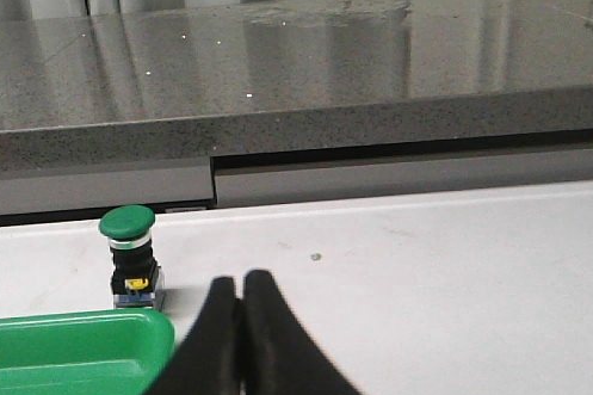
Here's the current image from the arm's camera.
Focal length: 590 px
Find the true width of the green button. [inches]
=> 1.4
